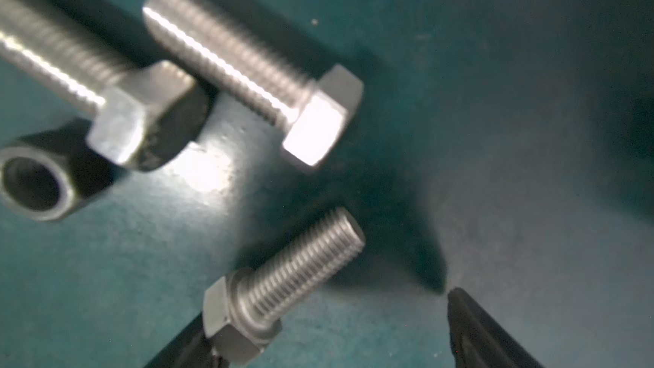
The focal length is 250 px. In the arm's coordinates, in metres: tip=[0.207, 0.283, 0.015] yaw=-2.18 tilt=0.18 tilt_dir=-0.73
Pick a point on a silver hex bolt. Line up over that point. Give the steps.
Silver hex bolt: at (282, 294)
Going straight down, the gripper lands at: (337, 298)
Gap right in the picture ~ -0.017 m
Gap up in the picture ~ 0.019 m
Picture right, in the arm's axes = (cos(yaw), sin(yaw)) = (cos(-2.18), sin(-2.18)) = (-0.572, -0.820)
Picture up, in the arm's axes = (-sin(yaw), cos(yaw)) = (0.820, -0.572)
Move = gap right * picture right + gap up * picture up = -0.017 * (-0.572, -0.820) + 0.019 * (0.820, -0.572) = (0.025, 0.003) m
Goal = tip + move = (0.207, 0.283) + (0.025, 0.003) = (0.232, 0.286) m
Distance to move = sqrt(0.025**2 + 0.003**2) = 0.025 m
Lined up before moving (within 0.02 m)? 0.025 >= 0.02, so no
